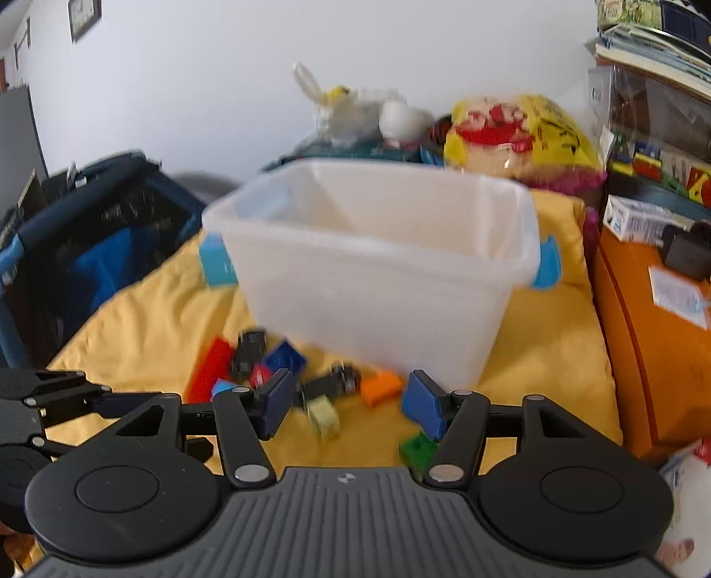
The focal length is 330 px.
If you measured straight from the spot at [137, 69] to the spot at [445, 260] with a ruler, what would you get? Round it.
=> Around 122cm
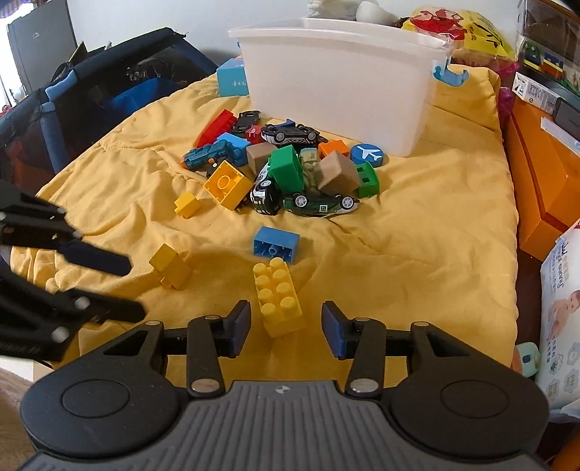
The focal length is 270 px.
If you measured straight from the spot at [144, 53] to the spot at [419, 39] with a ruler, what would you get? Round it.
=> Around 66cm
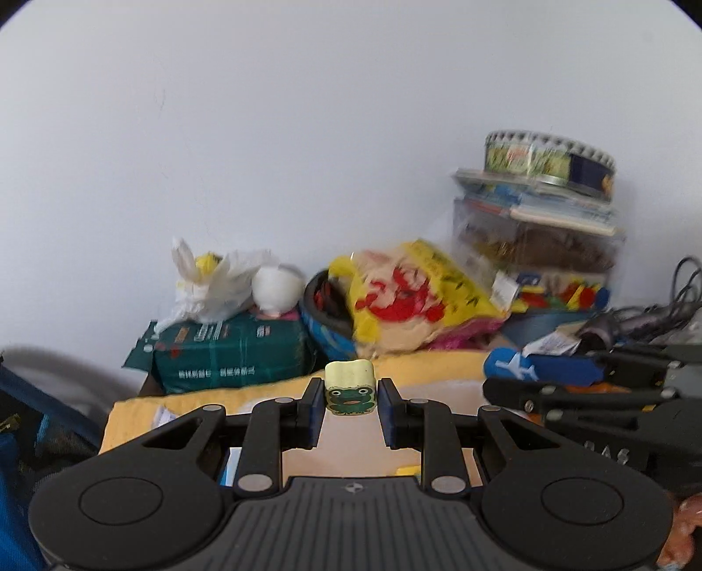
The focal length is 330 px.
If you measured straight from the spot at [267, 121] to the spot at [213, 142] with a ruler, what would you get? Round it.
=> Around 11cm
